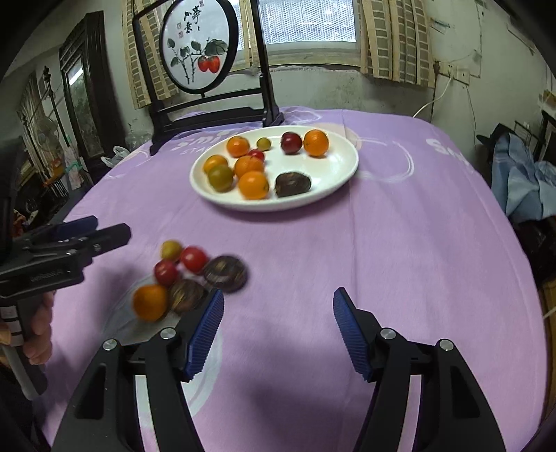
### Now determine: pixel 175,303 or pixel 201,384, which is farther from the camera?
From the camera's viewpoint, the farther of pixel 175,303 and pixel 201,384 is pixel 175,303.

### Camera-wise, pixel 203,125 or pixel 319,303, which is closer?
Measured from the camera, the closer of pixel 203,125 and pixel 319,303 is pixel 319,303.

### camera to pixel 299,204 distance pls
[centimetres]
The range from the camera to pixel 299,204 is 23.5 centimetres.

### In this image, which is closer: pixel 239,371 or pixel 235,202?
Between pixel 239,371 and pixel 235,202, the lens is nearest to pixel 239,371.

